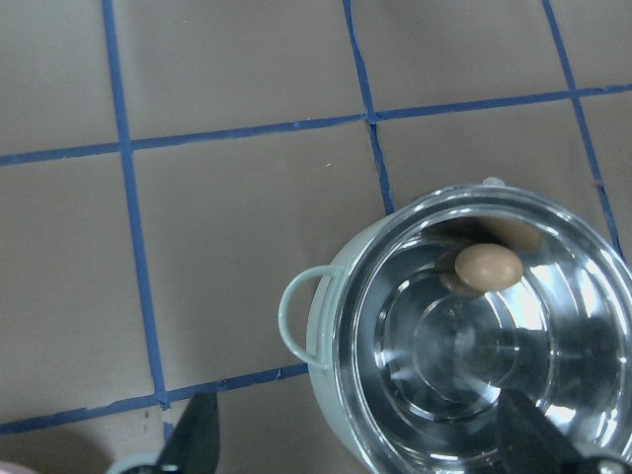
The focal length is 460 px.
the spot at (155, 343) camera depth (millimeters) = 413
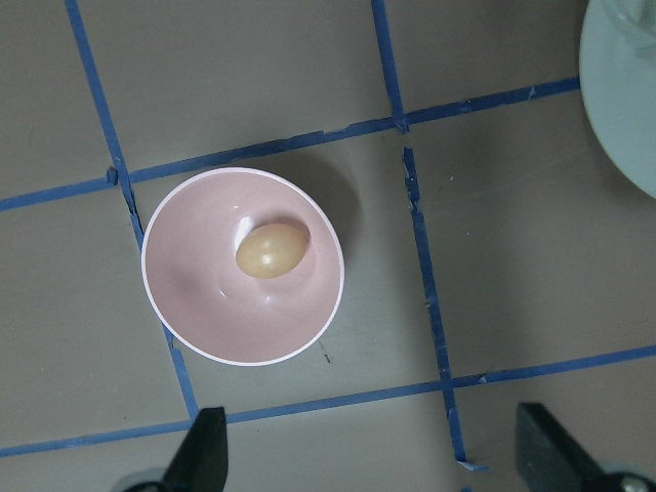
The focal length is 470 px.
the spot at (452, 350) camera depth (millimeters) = 424
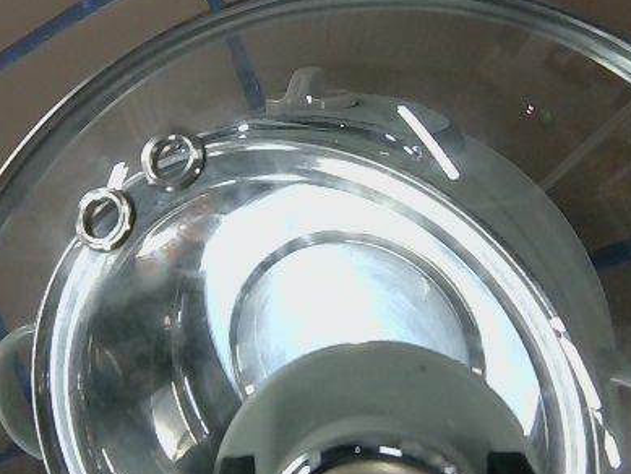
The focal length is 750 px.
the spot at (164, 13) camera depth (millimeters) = 423
